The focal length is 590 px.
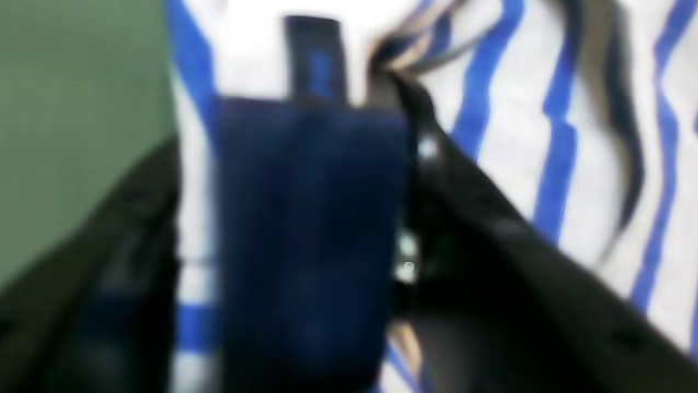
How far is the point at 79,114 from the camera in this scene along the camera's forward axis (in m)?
0.13

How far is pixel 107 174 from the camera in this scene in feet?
0.43

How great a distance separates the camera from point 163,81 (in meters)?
0.14

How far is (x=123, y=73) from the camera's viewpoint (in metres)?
0.13

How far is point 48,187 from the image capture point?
12.6 centimetres

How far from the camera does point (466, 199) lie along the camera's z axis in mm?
89

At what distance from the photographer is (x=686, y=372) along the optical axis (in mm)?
61

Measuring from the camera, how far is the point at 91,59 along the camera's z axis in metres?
0.13

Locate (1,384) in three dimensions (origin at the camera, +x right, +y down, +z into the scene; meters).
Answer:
(-0.033, 0.018, 0.055)

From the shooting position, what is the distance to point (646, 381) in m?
0.06
